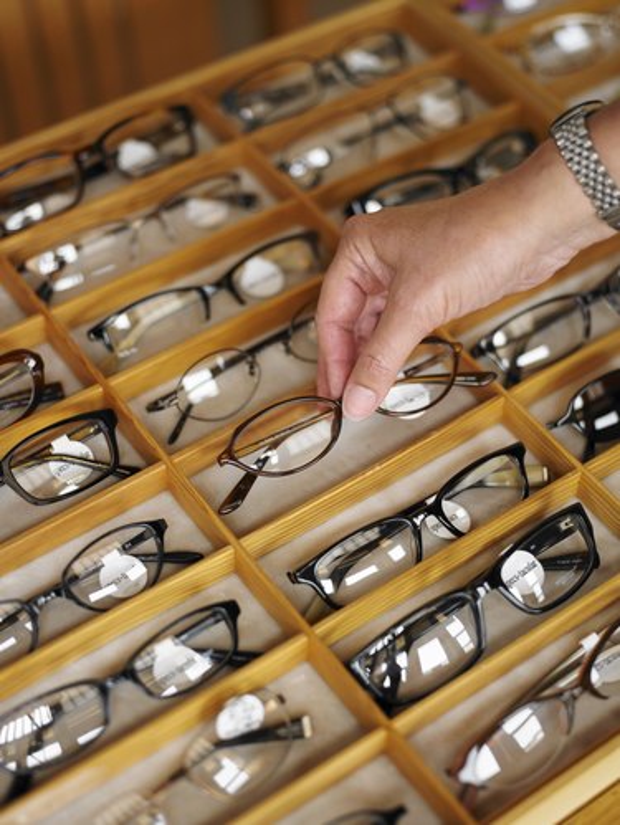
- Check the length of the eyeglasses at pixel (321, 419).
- 13.0 centimeters
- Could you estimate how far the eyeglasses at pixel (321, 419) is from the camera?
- 79.6 centimeters
